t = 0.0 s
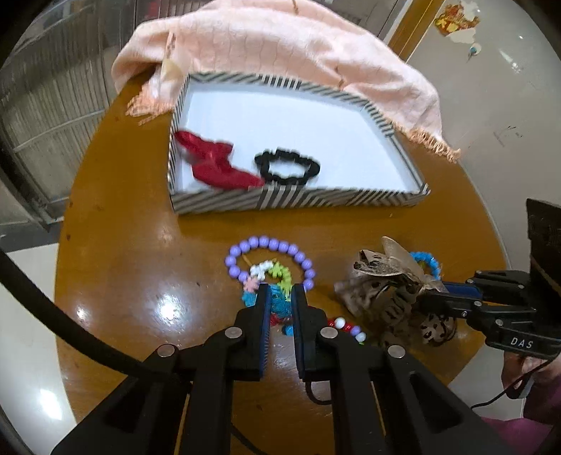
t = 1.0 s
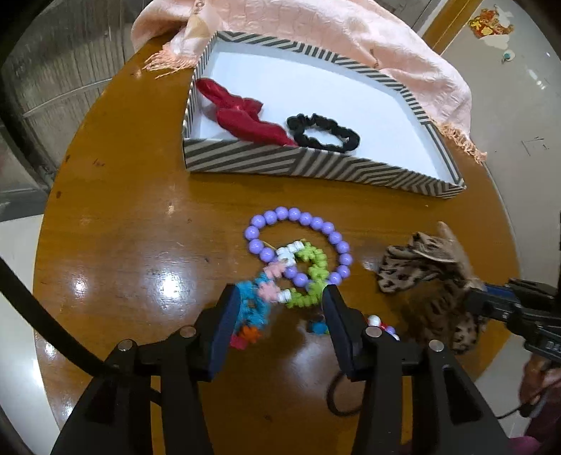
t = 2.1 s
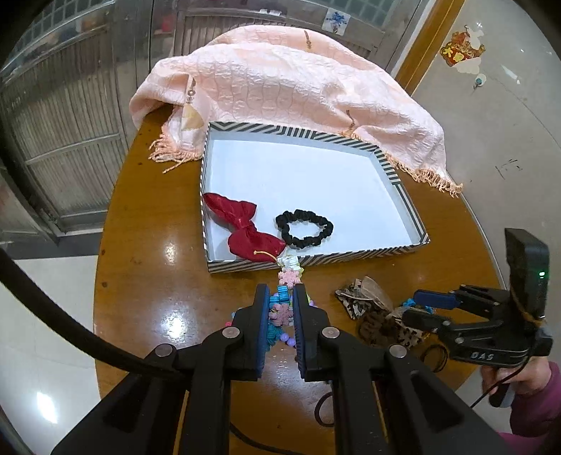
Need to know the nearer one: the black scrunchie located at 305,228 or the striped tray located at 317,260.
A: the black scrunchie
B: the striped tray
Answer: B
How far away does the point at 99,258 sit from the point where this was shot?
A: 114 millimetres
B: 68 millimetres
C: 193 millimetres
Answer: C
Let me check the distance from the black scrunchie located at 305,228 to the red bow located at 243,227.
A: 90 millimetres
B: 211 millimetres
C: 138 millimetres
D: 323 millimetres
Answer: A
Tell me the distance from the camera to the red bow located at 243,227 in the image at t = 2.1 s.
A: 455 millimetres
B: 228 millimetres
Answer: B
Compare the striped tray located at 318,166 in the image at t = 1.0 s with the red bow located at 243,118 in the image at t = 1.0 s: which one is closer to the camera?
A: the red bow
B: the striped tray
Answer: A
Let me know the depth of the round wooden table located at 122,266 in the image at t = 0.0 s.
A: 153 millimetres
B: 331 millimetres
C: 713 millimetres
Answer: A
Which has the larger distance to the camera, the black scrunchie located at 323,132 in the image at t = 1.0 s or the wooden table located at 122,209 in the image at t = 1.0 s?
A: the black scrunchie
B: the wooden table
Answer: A
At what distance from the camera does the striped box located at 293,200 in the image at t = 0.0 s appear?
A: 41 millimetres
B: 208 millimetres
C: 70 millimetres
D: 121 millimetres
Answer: B
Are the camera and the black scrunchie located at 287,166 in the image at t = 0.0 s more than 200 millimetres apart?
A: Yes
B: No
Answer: A
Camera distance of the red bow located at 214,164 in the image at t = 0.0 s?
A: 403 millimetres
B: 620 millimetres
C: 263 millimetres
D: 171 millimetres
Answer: D
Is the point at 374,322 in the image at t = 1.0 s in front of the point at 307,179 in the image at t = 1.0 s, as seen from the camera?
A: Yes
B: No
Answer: A
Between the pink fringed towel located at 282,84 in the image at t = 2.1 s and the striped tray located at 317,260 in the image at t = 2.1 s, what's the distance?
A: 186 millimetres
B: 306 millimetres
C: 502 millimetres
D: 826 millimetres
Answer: B
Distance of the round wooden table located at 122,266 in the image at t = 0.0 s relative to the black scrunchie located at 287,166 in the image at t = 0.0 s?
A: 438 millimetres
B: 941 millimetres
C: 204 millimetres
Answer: C
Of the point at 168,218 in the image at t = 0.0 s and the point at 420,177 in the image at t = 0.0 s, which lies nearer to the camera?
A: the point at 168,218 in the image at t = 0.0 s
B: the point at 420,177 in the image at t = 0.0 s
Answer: A
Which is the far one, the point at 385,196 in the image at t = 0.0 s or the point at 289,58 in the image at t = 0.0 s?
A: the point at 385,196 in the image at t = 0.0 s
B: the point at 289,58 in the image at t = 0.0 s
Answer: B
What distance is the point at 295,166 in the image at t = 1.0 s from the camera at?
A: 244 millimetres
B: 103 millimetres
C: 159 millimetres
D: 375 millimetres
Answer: C
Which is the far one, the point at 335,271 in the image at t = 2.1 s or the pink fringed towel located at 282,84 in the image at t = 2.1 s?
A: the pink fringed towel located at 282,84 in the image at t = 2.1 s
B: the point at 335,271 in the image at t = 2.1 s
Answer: A
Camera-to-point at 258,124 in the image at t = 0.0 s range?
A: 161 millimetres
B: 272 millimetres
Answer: B
